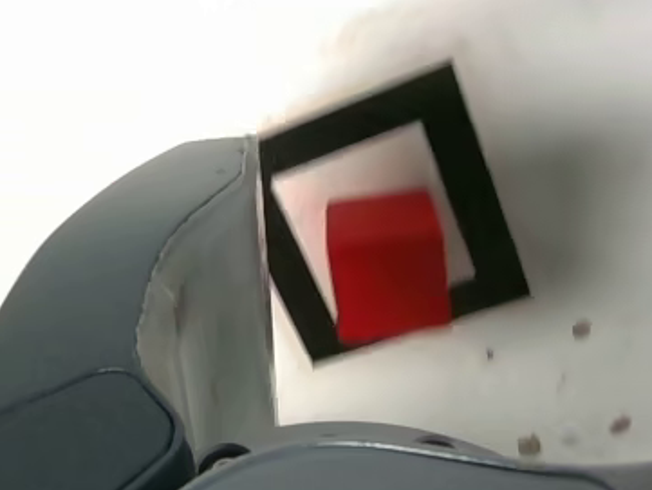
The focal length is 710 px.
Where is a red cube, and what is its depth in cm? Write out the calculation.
Pixel: (383, 237)
Edges: (379, 195), (397, 335)
Size in the image = sqrt((397 - 379)^2 + (335 - 195)^2) = 141 px
Physical size ≈ 5.3 cm
Depth = focal length * physical size / size in the image = 710 * 5.3 / 141 = 26.7 cm
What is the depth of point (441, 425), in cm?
32.0
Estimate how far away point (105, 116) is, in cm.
27.4
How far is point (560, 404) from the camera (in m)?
0.309
